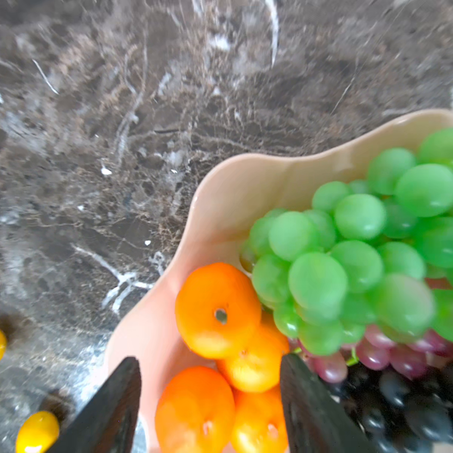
Which of the two, the purple grapes or the tangerines, is farther from the gripper's fingertips right now?
[1] the tangerines
[2] the purple grapes
Answer: [2]
Choose right or left: which side of the purple grapes is the bowl seen at x=225, y=184 on in the image?
[1] left
[2] right
Answer: [1]
Moving the gripper 2 cm ahead, are its fingertips carried past the bowl seen at x=225, y=184?
[1] Yes
[2] No
Answer: [2]
which way does the bowl seen at x=225, y=184 move in the image to get to the tangerines, up or down?
[1] down
[2] up
Answer: [1]
